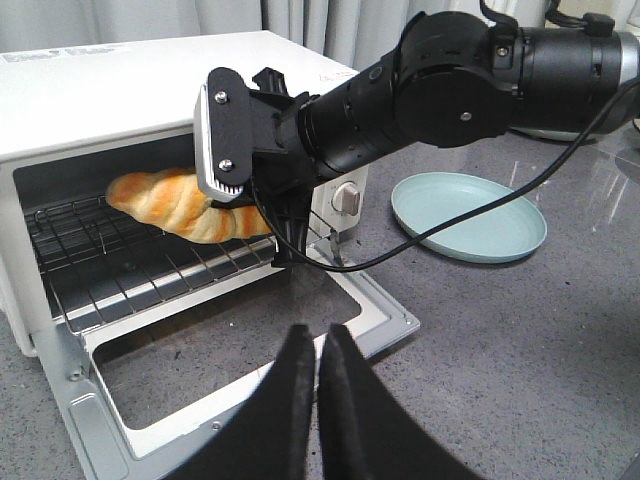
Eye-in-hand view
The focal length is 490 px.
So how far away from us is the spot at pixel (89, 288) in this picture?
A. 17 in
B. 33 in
A
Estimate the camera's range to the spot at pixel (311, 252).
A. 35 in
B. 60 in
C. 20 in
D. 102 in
C
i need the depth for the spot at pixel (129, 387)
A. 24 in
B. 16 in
B
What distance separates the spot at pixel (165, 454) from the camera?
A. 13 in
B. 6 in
A
